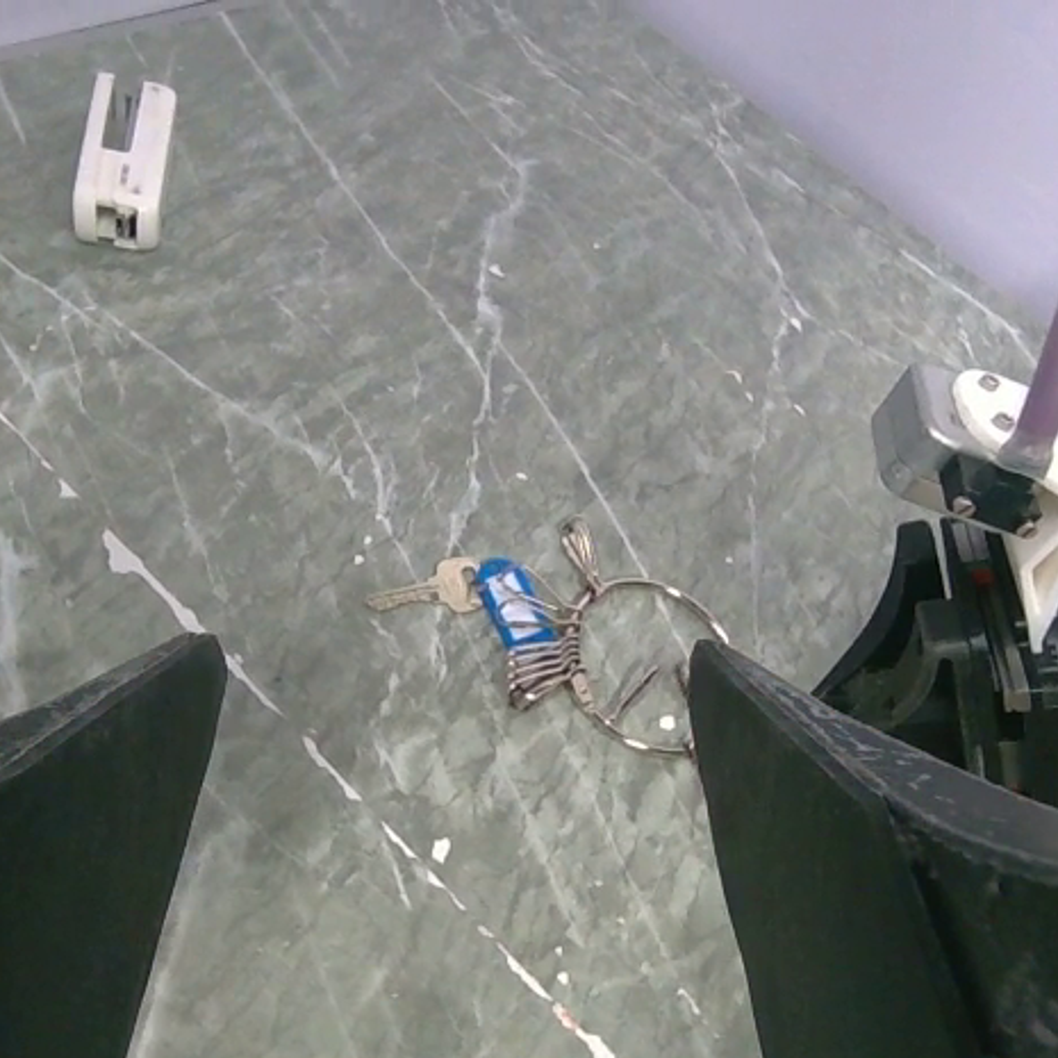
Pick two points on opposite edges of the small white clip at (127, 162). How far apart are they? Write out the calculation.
True size ≈ 3.9 cm
Edge pixels: (80, 157), (168, 167)
Size in pixels = √((168 - 80)² + (167 - 157)²) = 89 px
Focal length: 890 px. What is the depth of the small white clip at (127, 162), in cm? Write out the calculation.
Depth = focal length · true size / size in pixels = 890 · 3.9 / 89 = 39.0 cm
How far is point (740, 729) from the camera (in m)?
0.122
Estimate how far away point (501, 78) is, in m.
0.599
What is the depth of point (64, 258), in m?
0.408
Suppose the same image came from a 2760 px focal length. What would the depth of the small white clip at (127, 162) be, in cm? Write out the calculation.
Depth = focal length · true size / size in pixels = 2760 · 3.9 / 89 = 120.9 cm
